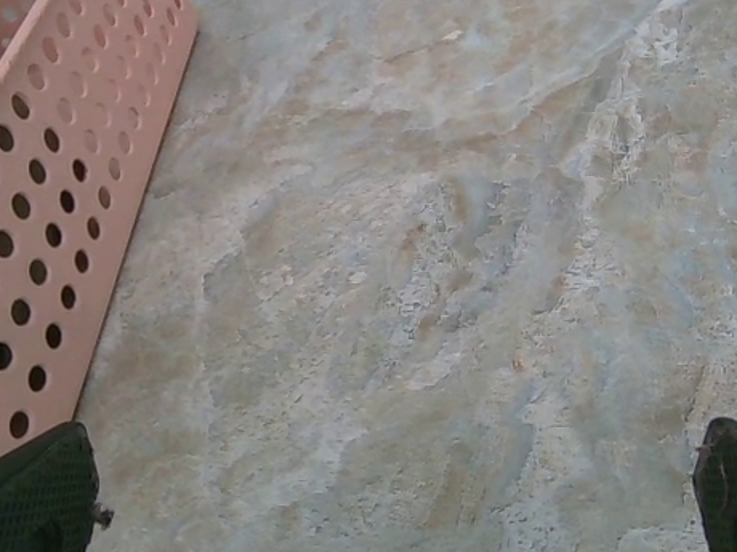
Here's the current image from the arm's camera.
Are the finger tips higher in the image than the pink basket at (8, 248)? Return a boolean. False.
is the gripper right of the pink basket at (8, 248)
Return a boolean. true
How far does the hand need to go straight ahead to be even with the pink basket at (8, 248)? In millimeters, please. That'd be 99 mm.
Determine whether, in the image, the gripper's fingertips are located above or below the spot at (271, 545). In the image, the gripper's fingertips are above the spot at (271, 545).
